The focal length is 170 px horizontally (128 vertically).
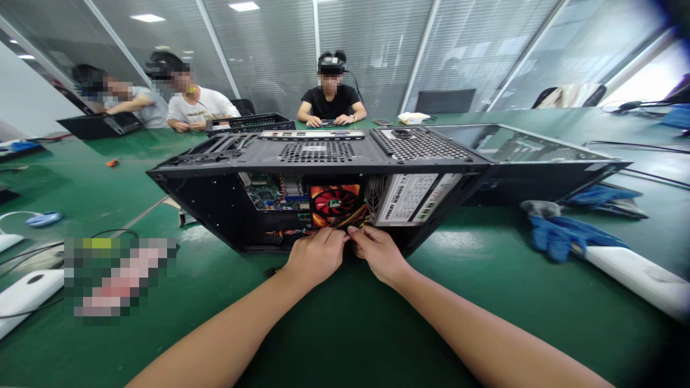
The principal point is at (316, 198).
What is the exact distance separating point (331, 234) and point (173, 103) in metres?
1.92

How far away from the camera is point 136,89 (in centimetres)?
144.6

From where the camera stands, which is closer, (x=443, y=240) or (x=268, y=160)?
(x=268, y=160)

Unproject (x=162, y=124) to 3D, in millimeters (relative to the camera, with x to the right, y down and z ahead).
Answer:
(-1525, -970, 1679)

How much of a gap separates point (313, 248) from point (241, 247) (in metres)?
0.19

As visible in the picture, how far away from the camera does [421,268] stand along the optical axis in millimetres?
318

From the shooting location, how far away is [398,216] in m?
0.24

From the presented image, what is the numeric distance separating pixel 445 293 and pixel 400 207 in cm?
15.9

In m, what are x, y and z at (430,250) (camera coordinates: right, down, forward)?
(0.236, 0.142, 0.348)

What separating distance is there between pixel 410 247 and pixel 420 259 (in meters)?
0.06

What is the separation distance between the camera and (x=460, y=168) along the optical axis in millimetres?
162

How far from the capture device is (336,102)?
52.59 inches

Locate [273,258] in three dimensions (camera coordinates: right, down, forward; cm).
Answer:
(-8.5, 16.2, 33.8)

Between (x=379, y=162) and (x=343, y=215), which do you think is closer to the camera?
(x=379, y=162)

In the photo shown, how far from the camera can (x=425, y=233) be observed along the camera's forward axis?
26.2cm

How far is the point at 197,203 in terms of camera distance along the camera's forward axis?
25.3 cm

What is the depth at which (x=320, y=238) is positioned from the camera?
26.0cm

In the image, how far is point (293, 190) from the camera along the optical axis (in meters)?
0.35

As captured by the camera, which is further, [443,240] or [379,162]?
[443,240]

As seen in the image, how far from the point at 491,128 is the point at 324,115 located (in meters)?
1.14

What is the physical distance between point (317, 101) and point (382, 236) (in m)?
1.50
